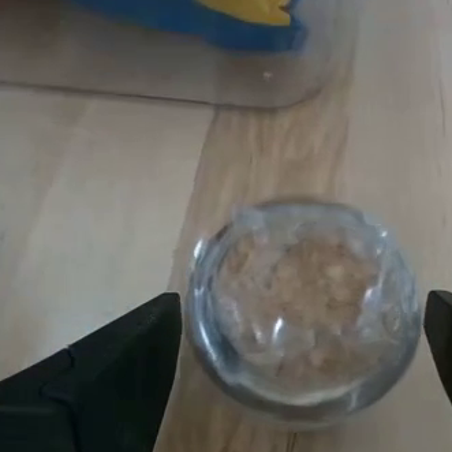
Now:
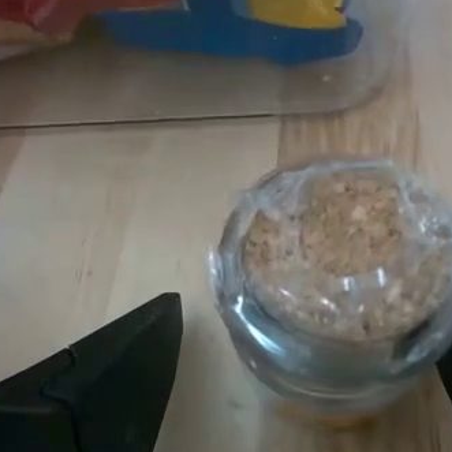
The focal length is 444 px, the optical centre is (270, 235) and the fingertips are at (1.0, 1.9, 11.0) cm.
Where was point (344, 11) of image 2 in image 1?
[290, 11]
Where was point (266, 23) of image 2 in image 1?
[211, 10]
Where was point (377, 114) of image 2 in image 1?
[309, 116]
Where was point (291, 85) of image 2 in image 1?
[231, 76]
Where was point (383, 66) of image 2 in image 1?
[323, 69]
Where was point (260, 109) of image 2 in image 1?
[197, 96]
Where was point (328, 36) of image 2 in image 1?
[271, 33]
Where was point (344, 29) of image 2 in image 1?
[288, 28]
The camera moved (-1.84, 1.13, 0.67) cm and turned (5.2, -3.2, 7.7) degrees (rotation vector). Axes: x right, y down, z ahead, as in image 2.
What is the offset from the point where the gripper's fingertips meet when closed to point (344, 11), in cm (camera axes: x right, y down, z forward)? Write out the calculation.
In image 1: (290, 11)
Lens distortion: small
Corrected for the turn = (290, 11) rotated by (-5.2, 3.2, -7.7) degrees = (287, 57)
Disparity in x = 287 - 344 = -57 px
Pixels from centre = 287 - 270 = 17 px
Depth = (focal length * move right - pixels from centre * move ahead) / disparity = (444 * (-1.84) - 17 * 0.67) / (-57) = (-816.96 - 11.39) / (-57) = -828.35 / (-57) = 14.5 cm
Right of the camera = (x - centre x) * depth / focal length = (344 - 270) * 14.5 / 444 = 2.4 cm
Down from the camera = (y - centre y) * depth / focal length = (11 - 235) * 14.5 / 444 = -7.3 cm
Offset = (right, down, depth) - fingertips = (2.4, -7.3, 14.5) - (1.0, 1.9, 11.0) = (1.4, -9.2, 3.5) cm
Between the fingers? no
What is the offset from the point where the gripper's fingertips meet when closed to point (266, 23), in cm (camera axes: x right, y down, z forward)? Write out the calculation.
In image 1: (211, 10)
Lens distortion: small
Corrected for the turn = (211, 10) rotated by (-5.2, 3.2, -7.7) degrees = (212, 68)
Disparity in x = 212 - 266 = -54 px
Pixels from centre = 212 - 270 = -58 px
Depth = (focal length * move right - pixels from centre * move ahead) / disparity = (444 * (-1.84) - (-58) * 0.67) / (-54) = (-816.96 - (-38.86)) / (-54) = -778.1 / (-54) = 14.4 cm
Right of the camera = (x - centre x) * depth / focal length = (266 - 270) * 14.4 / 444 = -0.1 cm
Down from the camera = (y - centre y) * depth / focal length = (23 - 235) * 14.4 / 444 = -6.9 cm
Offset = (right, down, depth) - fingertips = (-0.1, -6.9, 14.4) - (1.0, 1.9, 11.0) = (-1.1, -8.8, 3.4) cm
Between the fingers? no
